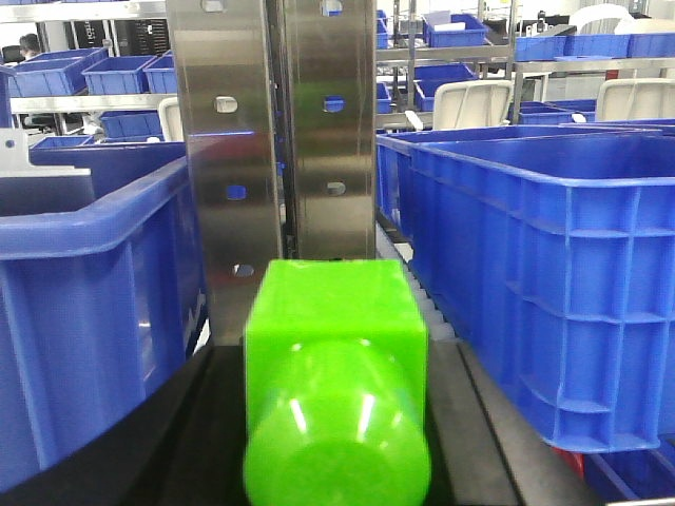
What's the camera's distance to the spot at (401, 435) in inches? Number only.

2.9

What's the distance to the lime-green plastic block at (335, 357) from the camera position in inches? Number only.

3.3

So how far away from us is the spot at (66, 441) in this picture in inches? Number only.

9.4

Depth reading at the spot at (506, 293) in inches? Number only.

13.7

Now find how far the lime-green plastic block at (335, 357) is from the spot at (641, 199). I need it in inches. Number only.

9.7

